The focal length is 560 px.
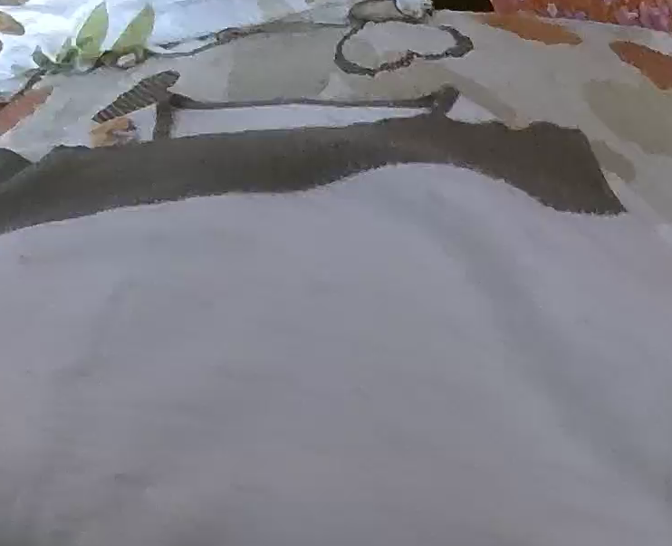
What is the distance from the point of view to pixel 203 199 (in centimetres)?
24.1

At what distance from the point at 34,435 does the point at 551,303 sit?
0.550ft

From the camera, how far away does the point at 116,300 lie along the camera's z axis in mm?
200

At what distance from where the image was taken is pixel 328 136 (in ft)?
0.91

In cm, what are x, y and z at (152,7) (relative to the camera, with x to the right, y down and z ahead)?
(-16.3, -24.4, 43.8)

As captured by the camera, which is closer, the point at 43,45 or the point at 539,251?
the point at 539,251

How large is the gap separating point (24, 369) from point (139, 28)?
37.3cm

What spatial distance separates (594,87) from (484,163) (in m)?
0.16

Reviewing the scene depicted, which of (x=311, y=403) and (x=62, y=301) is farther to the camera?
(x=62, y=301)

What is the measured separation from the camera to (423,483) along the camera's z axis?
0.13 metres

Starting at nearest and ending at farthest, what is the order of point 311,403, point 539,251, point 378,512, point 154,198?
point 378,512
point 311,403
point 539,251
point 154,198

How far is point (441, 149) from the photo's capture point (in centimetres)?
24.8

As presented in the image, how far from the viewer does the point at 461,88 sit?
0.33m

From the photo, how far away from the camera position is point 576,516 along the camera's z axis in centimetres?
11.8

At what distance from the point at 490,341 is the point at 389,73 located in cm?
24.9

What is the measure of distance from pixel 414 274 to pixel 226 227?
8.1 cm

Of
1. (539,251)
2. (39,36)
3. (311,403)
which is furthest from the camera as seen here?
(39,36)

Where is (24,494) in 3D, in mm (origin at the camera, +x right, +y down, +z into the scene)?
(-97, 59, 140)

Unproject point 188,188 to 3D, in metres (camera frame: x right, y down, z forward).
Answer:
(-0.068, -0.041, 0.252)

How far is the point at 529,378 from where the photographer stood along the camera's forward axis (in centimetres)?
14.9

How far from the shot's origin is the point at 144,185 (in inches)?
10.43

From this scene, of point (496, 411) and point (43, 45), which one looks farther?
point (43, 45)

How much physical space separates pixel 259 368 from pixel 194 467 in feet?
0.12
